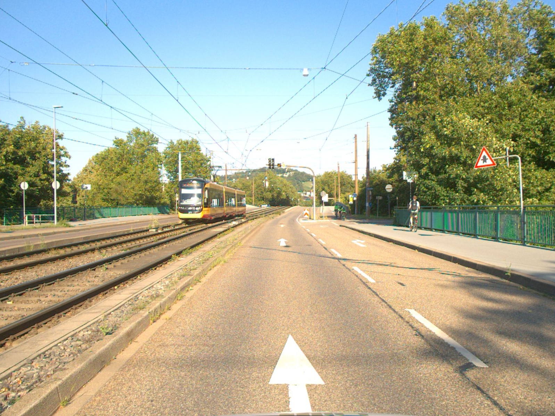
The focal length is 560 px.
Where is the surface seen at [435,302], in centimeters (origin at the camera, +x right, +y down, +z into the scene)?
(256, 146, 903)

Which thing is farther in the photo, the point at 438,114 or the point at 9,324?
the point at 438,114

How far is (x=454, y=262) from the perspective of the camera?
15.6m

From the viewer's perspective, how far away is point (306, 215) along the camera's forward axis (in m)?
56.5

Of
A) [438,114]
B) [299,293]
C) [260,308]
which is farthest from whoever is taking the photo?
[438,114]

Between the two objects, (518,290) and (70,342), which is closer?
(70,342)

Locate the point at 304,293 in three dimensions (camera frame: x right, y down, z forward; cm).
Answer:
(47, 144, 987)

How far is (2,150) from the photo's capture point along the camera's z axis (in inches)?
1771

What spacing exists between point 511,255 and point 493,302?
6.45 m

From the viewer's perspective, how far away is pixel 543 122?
39612 millimetres

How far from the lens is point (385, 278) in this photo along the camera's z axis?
12.0 metres

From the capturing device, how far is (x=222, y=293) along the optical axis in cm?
990

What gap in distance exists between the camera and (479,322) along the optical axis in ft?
24.7

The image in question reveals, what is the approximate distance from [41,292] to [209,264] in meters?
4.08

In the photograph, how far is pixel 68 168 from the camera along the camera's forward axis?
53.3 meters

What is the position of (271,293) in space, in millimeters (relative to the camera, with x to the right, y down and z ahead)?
(-104, 1458, 10064)

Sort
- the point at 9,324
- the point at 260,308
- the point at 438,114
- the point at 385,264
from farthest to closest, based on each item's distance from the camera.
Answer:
the point at 438,114 > the point at 385,264 > the point at 260,308 > the point at 9,324

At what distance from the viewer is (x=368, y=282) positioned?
11.4 metres

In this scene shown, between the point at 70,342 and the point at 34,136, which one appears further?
the point at 34,136

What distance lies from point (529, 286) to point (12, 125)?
46545 mm

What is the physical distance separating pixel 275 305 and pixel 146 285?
2.50 meters

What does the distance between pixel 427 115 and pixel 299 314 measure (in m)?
29.0

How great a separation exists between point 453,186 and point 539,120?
856 centimetres
